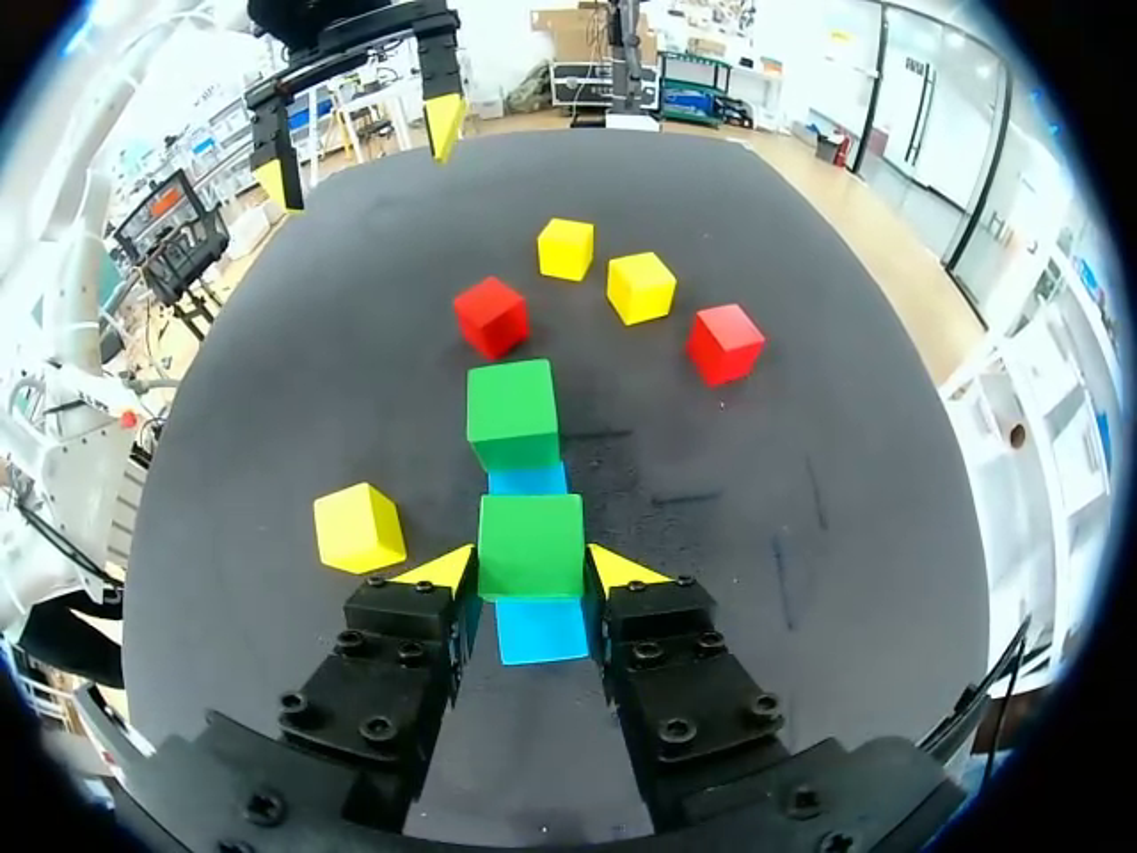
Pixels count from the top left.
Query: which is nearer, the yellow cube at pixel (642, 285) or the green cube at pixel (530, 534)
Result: That's the green cube.
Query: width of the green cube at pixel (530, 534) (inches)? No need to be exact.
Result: Close to 1in.
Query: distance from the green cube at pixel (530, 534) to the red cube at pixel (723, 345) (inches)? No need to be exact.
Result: Around 5in, point to point.
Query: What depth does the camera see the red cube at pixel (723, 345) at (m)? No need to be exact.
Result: I'd estimate 0.17m.
